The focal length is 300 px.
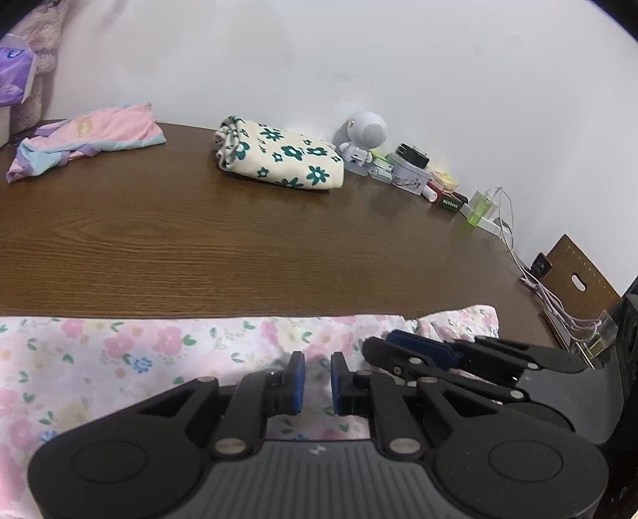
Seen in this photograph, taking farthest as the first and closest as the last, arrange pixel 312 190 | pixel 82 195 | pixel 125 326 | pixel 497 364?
pixel 312 190 > pixel 82 195 > pixel 497 364 > pixel 125 326

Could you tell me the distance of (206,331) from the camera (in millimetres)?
156

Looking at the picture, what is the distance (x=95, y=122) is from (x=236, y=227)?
28.0 centimetres

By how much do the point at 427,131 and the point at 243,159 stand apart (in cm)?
55.5

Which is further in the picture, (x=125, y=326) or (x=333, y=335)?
(x=333, y=335)

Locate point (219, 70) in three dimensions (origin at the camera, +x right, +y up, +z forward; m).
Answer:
(-0.178, 0.391, 0.402)

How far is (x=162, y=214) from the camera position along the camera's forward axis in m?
0.23

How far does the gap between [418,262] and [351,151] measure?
0.33 metres

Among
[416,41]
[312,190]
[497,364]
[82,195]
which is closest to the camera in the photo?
[497,364]

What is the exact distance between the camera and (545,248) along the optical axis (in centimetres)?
122.5

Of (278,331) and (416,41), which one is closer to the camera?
(278,331)

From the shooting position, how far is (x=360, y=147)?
57.0cm

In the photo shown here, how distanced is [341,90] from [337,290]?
0.48 m

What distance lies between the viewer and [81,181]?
0.21m

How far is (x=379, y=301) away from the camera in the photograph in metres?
0.27

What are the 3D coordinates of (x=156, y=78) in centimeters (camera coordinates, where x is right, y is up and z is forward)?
(-28.5, 36.8, 36.3)

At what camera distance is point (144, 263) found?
0.606ft

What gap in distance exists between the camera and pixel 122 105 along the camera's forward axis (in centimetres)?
36.8

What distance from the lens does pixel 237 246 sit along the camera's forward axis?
0.24m

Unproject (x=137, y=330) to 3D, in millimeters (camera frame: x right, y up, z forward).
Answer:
(-98, -23, 137)

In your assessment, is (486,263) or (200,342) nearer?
(200,342)

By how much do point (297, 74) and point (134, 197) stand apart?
1.364ft

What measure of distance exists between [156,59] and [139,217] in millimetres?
377
